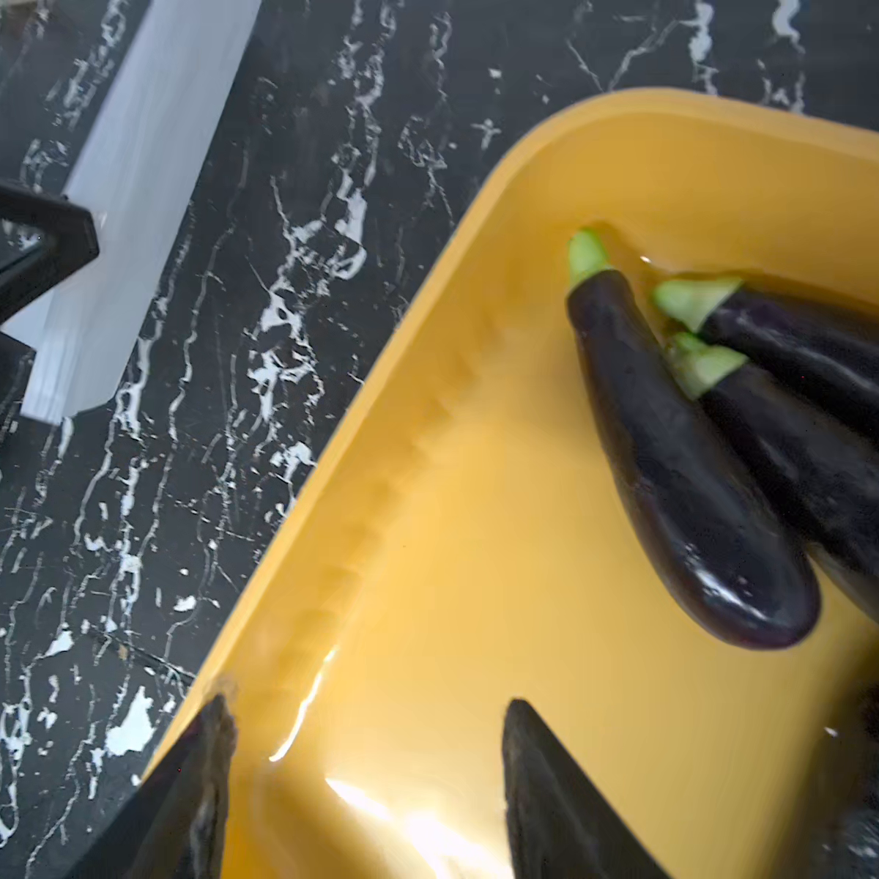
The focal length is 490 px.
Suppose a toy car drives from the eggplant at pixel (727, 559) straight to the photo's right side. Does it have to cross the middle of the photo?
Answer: No
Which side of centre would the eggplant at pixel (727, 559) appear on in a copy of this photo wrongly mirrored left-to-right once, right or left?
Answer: Left
